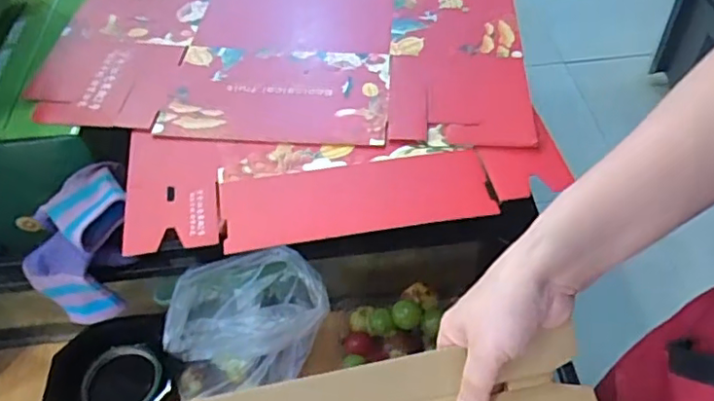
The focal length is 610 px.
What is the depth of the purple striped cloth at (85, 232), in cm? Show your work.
Edge pixels: (89, 164), (89, 324)
True size: about 16.1 cm
Size in the image = 324 - 164 = 160 px
Distance from the camera = focal length * true size / size in the image = 610 * 16.1 / 160 = 61.4 cm
